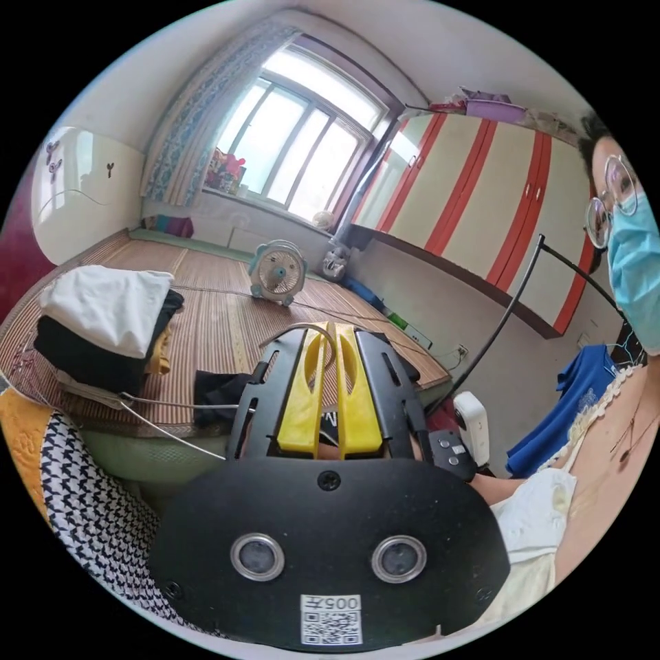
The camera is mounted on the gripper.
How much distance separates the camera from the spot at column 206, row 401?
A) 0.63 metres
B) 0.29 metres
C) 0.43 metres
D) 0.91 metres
C
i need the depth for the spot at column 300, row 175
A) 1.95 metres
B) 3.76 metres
A
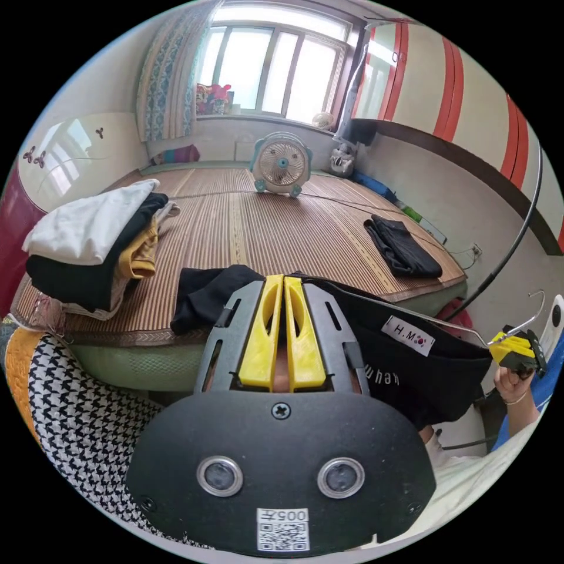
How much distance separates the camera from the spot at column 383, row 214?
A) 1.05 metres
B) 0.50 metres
A
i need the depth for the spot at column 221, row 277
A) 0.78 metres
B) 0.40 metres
B
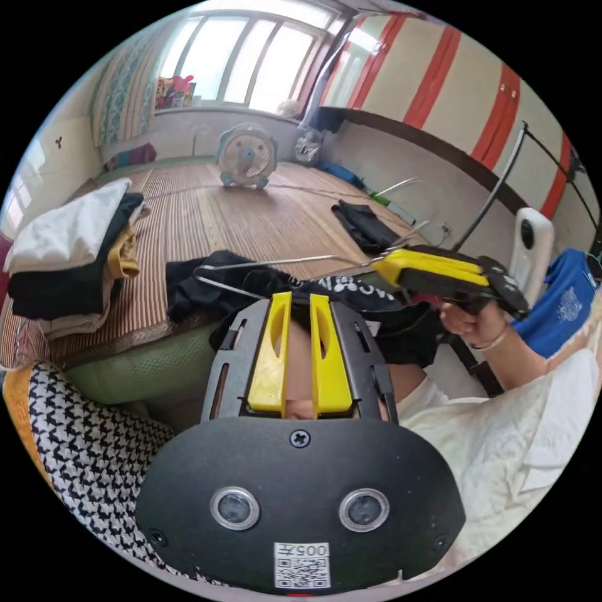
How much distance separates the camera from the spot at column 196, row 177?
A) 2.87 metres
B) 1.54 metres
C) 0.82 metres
C
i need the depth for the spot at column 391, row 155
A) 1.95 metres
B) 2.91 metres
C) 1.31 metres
C
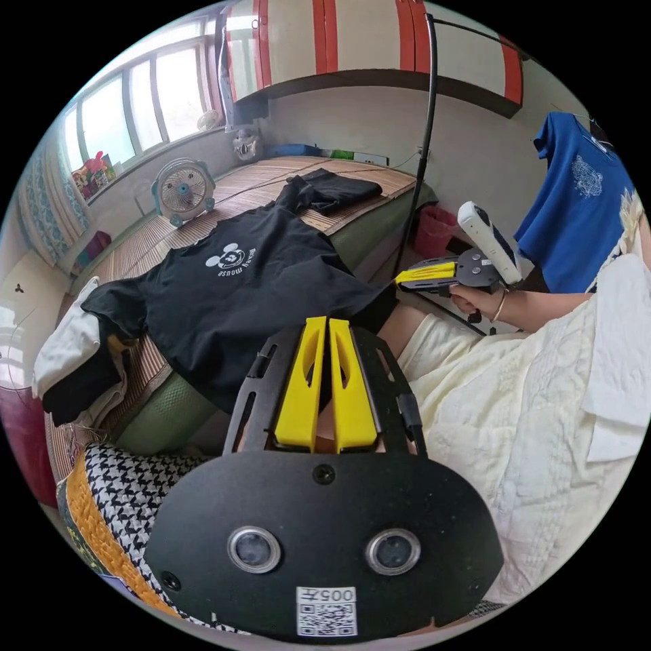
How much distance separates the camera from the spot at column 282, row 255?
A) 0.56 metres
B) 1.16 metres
A
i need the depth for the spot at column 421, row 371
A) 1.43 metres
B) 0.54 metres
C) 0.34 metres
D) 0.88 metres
C
